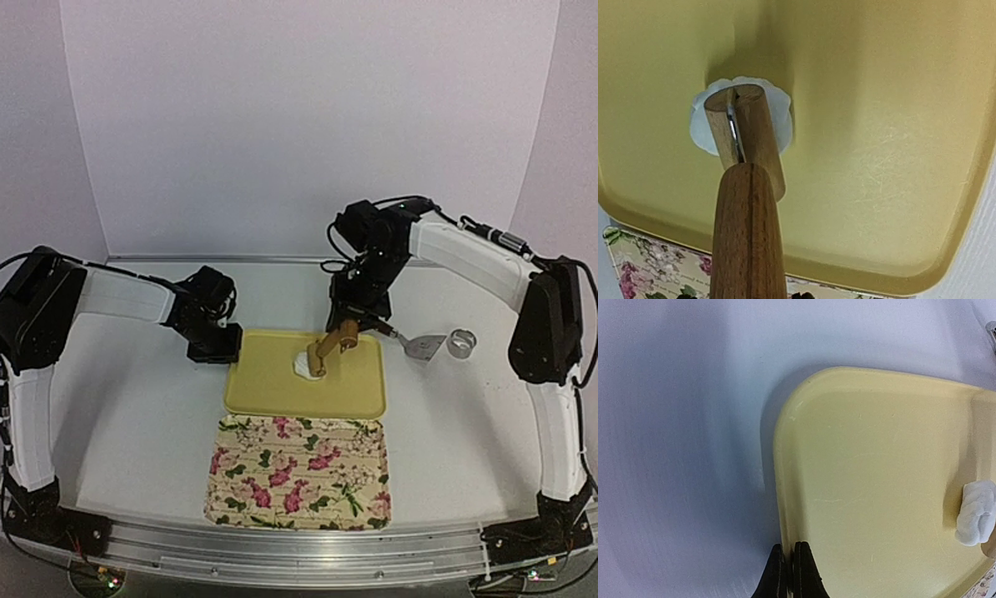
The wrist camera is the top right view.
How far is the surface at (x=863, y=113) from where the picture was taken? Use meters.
0.193 meters

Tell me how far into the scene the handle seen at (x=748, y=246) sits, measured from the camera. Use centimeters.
9.7 centimeters

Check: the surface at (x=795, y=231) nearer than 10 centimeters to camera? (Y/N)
N

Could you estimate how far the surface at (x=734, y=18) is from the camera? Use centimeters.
18.7 centimeters

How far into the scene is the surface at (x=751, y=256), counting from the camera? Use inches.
3.7 inches

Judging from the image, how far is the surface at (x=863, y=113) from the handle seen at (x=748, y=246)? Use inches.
4.8 inches

